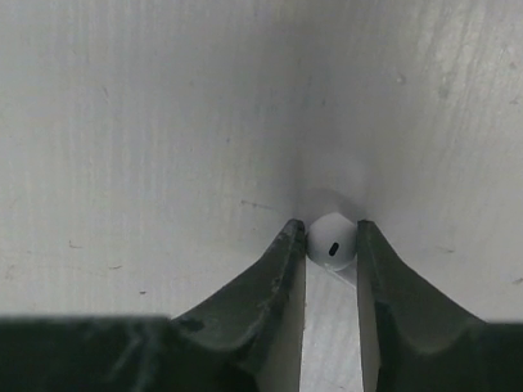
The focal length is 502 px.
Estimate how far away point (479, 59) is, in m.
0.132
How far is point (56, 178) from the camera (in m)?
0.147
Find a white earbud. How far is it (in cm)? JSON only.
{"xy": [333, 235], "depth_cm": 14.6}
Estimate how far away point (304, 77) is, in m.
0.135
